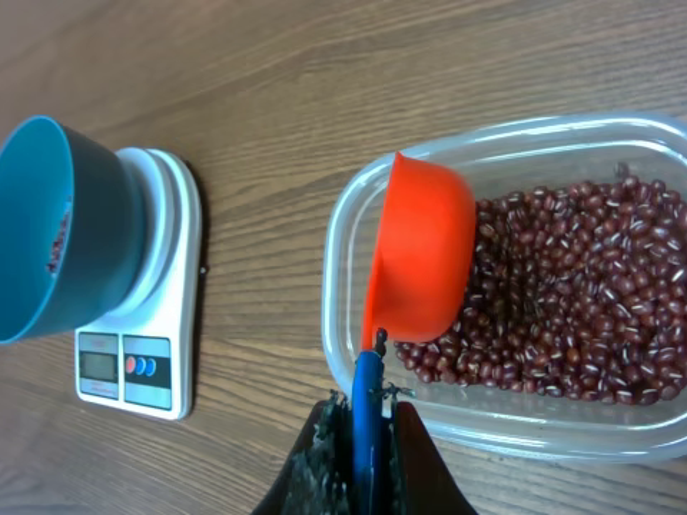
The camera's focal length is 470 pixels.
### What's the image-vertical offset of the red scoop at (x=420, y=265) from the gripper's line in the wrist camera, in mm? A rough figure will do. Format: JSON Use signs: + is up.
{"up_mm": 11}

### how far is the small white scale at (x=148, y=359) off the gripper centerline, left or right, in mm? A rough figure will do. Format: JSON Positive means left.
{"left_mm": 185}

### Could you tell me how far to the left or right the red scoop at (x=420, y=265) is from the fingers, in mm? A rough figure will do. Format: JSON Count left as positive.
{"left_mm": -12}

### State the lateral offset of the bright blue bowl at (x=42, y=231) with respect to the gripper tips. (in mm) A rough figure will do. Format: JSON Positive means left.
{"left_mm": 301}

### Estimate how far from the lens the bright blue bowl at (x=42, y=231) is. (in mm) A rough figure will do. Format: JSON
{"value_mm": 408}

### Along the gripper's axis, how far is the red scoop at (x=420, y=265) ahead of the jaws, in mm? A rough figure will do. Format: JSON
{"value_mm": 52}

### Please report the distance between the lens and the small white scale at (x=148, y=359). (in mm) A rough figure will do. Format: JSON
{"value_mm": 366}

